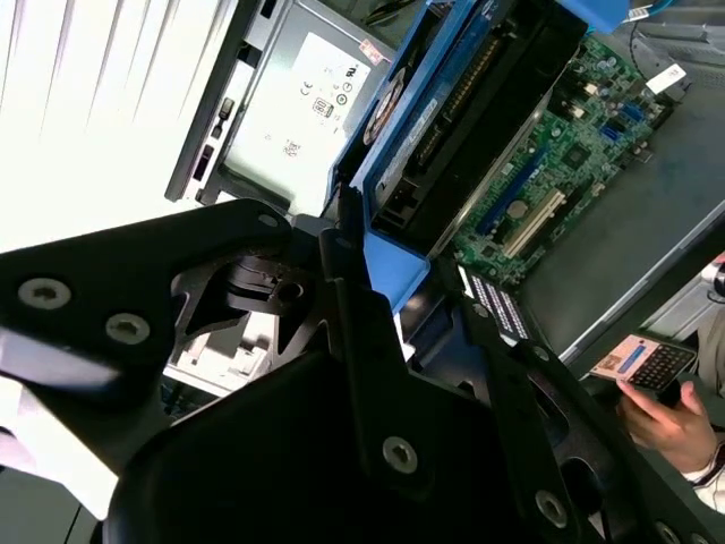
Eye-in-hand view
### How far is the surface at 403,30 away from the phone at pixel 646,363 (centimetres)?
51.3 centimetres.

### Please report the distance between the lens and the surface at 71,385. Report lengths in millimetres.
63 millimetres.

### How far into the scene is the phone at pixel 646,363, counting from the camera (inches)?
23.0 inches.

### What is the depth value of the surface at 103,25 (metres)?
0.403 metres.

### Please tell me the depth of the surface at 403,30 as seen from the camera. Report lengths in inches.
15.7 inches.

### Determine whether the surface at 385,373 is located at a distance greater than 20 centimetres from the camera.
No.

